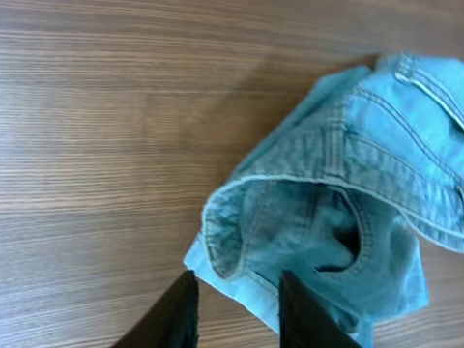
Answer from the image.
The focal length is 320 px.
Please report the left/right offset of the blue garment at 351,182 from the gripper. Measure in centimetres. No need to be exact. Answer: 8 right
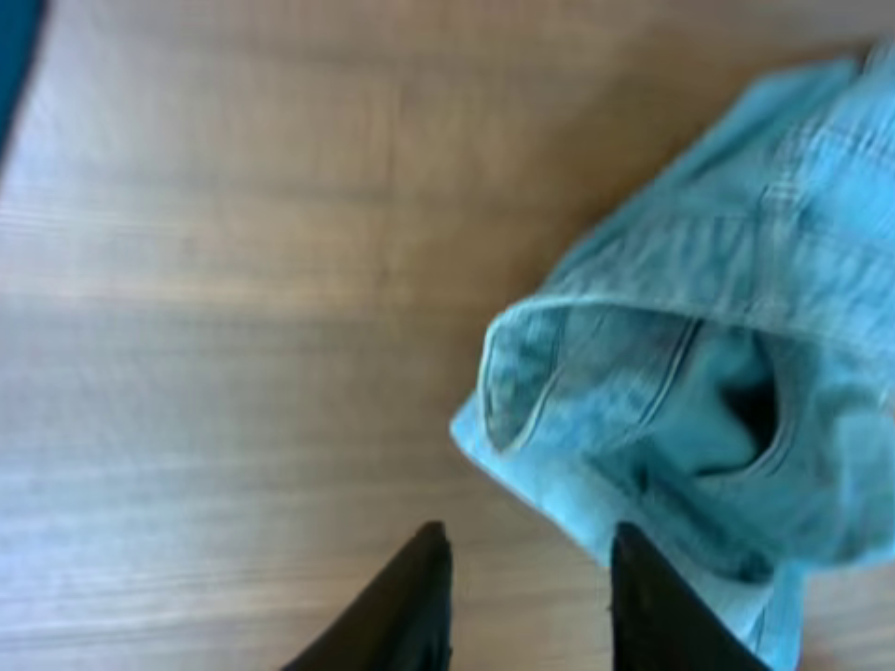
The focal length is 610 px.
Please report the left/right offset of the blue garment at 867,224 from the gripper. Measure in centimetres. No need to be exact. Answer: 14 right
